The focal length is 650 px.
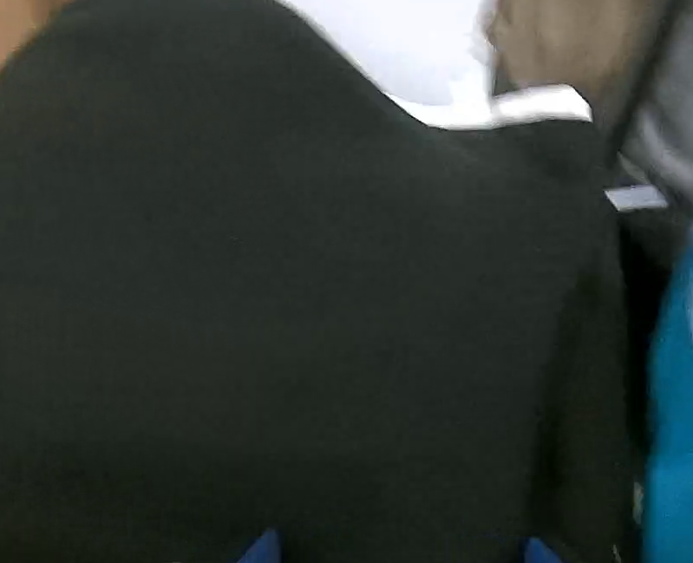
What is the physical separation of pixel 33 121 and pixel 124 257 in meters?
0.071

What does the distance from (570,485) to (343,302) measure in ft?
0.262

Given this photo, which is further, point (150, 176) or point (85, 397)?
point (150, 176)

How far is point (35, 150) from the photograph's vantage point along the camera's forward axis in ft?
0.634

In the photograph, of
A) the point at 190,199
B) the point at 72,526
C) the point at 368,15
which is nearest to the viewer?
the point at 72,526

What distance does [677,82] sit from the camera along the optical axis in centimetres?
42.9

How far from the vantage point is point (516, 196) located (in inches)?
8.45

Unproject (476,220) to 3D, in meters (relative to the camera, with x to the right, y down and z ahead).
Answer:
(0.041, -0.020, 0.205)

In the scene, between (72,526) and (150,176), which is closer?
(72,526)

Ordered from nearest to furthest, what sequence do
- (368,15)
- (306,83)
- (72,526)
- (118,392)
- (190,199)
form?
(72,526), (118,392), (190,199), (306,83), (368,15)

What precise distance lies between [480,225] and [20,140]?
15.5cm

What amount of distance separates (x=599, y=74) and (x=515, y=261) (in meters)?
0.385

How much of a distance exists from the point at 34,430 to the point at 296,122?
0.422 ft

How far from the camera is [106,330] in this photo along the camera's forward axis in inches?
6.37

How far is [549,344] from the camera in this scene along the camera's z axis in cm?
18.1

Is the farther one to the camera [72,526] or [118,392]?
[118,392]

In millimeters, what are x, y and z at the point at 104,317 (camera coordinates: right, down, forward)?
(-64, 8, 164)

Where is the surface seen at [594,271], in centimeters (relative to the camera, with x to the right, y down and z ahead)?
(7.9, -0.5, 19.9)

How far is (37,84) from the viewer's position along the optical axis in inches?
8.28

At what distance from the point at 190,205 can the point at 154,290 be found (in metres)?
0.031

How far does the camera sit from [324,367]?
0.168m

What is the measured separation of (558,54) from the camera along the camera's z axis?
0.516 metres

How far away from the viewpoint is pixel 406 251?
0.634 feet
